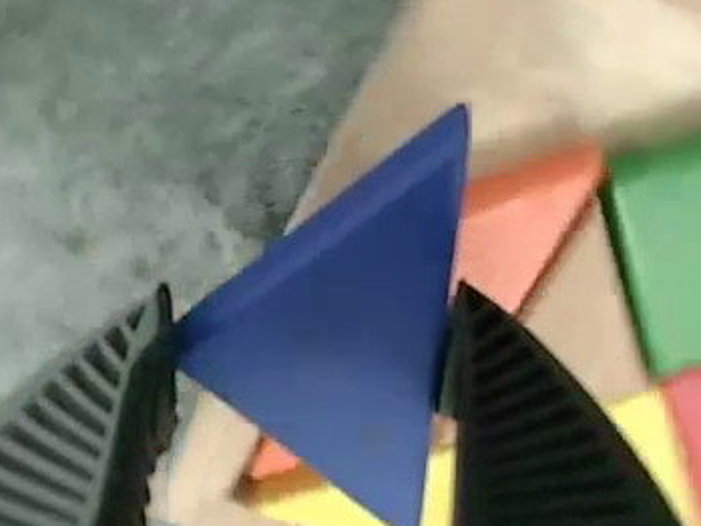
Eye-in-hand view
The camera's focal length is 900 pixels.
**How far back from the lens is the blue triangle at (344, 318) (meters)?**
0.114

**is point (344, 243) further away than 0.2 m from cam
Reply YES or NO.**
NO

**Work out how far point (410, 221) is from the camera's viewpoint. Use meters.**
0.107

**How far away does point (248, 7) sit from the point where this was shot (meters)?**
0.126

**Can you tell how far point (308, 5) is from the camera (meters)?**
0.127

